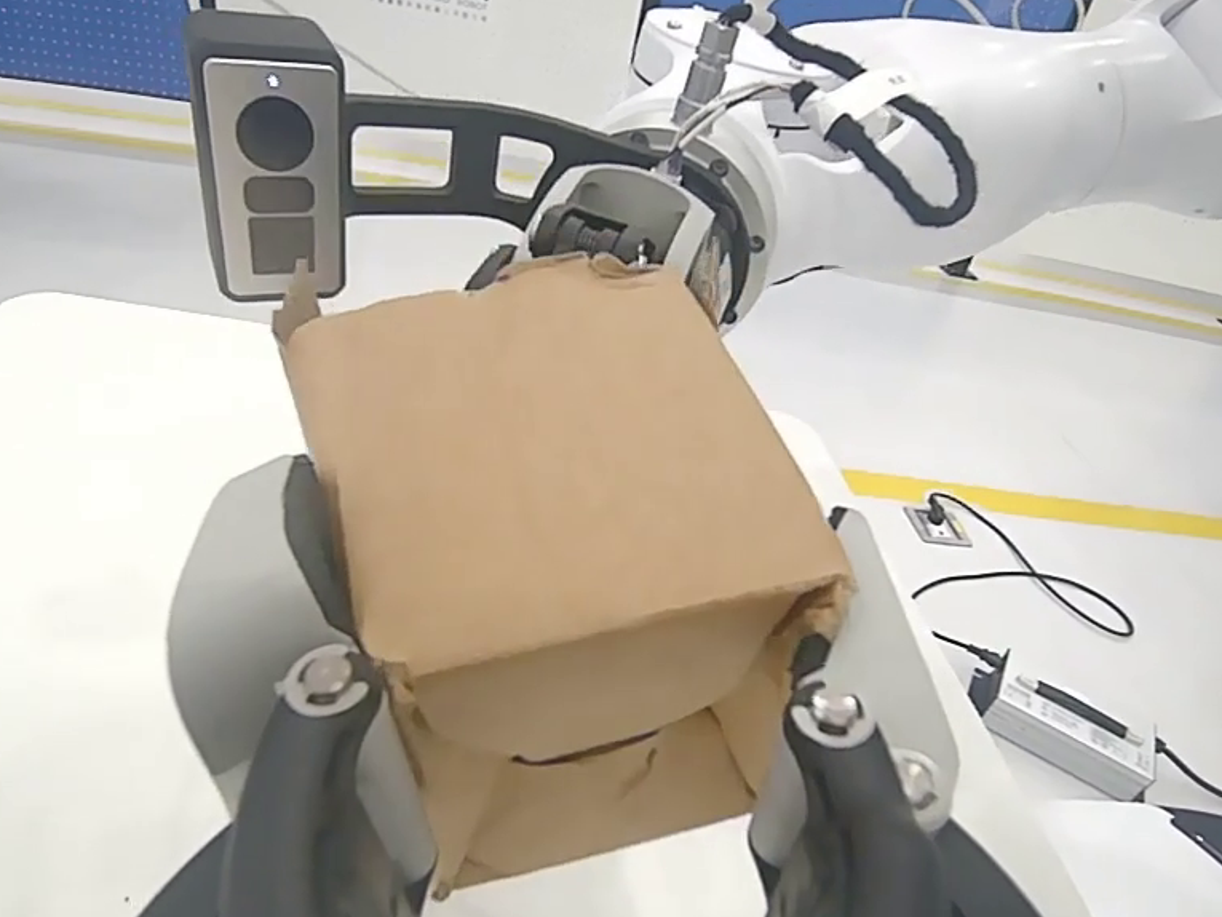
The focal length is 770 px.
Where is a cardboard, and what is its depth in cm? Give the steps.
Position in the image: (595, 561)
Edge pixels: (351, 599), (801, 477)
Span in the image = sqrt((801 - 351)^2 + (599 - 477)^2) = 466 px
Physical span ≈ 6.3 cm
Distance = focal length * physical span / span in the image = 770 * 6.3 / 466 = 10.4 cm
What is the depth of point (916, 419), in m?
2.064
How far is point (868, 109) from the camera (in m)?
0.190
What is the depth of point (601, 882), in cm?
28.5
